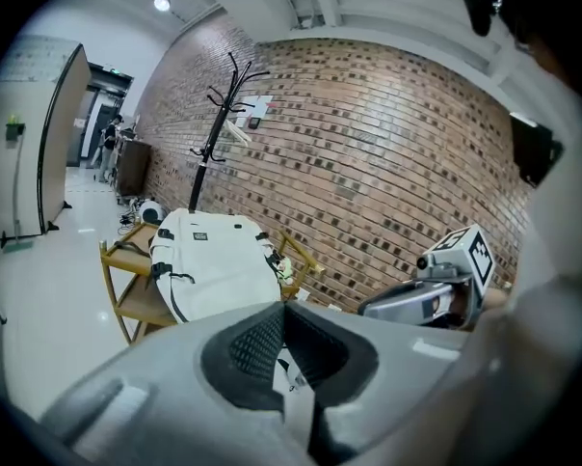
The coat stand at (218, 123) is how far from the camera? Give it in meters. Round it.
Roughly 0.70 meters

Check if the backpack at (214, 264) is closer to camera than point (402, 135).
Yes

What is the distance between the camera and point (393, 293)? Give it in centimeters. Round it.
Roughly 16 centimeters

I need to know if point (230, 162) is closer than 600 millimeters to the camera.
No

